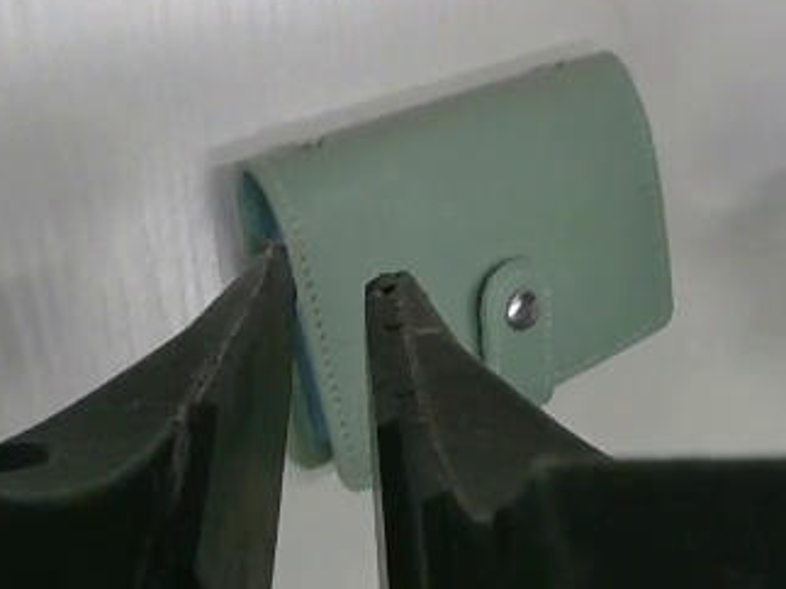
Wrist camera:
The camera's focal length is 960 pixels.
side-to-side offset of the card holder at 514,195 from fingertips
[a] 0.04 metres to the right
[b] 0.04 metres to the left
a
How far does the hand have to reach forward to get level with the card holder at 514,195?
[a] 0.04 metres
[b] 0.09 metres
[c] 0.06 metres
c
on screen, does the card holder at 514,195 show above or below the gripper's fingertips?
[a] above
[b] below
a
